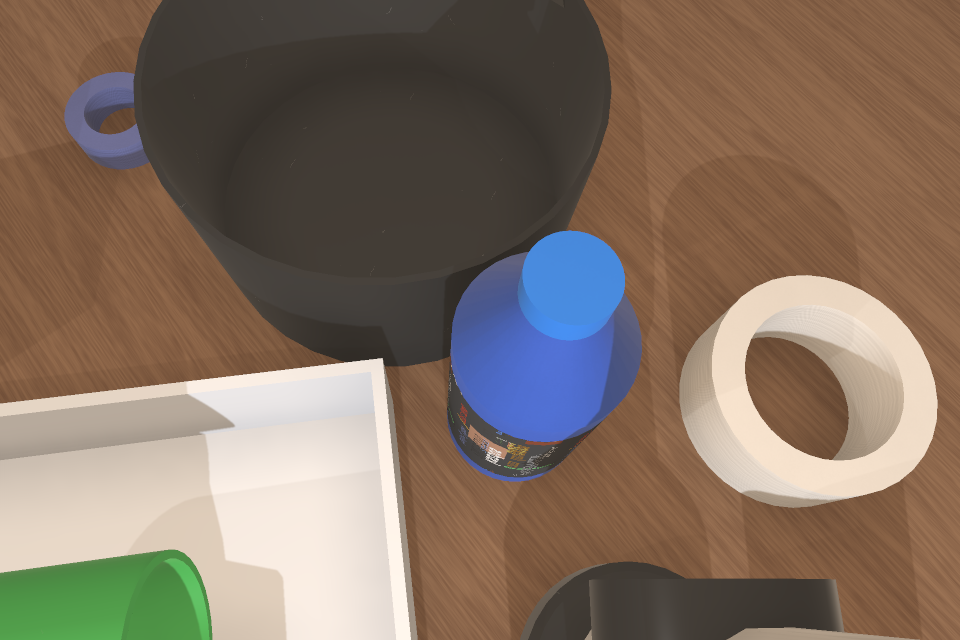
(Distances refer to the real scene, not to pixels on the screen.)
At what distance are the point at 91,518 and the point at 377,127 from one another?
10.11 inches

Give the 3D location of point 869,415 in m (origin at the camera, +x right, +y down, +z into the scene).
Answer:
(0.197, 0.048, 0.359)

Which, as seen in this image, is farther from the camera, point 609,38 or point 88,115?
point 609,38

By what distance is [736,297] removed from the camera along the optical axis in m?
0.400

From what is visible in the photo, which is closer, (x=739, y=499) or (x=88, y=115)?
(x=739, y=499)

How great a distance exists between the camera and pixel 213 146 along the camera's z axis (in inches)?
14.80

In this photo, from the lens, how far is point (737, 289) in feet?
1.317

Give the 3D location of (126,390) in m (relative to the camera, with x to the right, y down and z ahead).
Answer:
(-0.143, 0.028, 0.287)

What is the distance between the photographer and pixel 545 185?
0.414 meters

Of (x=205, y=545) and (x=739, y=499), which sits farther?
(x=739, y=499)

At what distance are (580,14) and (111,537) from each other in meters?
0.326

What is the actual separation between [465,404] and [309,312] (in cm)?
8.6

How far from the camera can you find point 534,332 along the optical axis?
220 millimetres

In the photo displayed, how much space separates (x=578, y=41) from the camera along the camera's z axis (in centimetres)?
33.2

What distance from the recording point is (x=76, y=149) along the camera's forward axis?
409 millimetres

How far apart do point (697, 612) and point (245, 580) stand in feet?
0.732

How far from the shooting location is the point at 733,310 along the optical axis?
34.4cm
